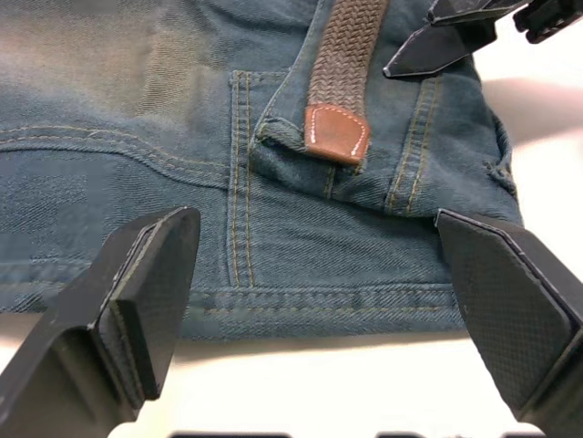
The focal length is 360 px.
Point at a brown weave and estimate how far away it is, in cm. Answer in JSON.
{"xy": [351, 32], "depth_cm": 20.2}
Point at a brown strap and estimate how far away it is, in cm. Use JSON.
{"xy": [337, 125], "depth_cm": 16.7}
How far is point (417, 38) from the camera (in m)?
0.206
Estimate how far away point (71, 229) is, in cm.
13.6
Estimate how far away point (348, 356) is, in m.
0.129
